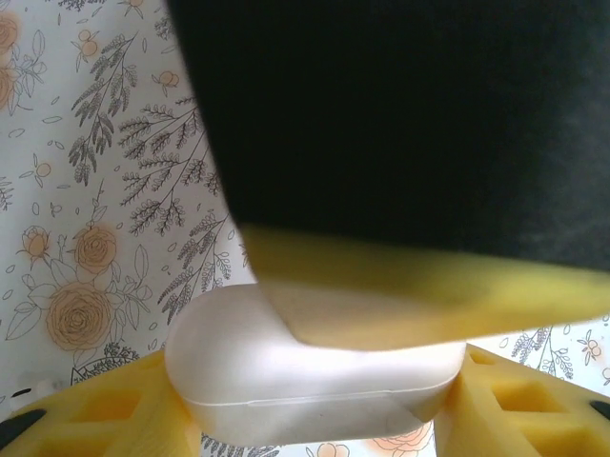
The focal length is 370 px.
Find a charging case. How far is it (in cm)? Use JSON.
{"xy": [257, 387], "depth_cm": 6.4}
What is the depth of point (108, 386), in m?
0.070
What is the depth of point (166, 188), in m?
0.233
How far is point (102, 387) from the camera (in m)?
0.069
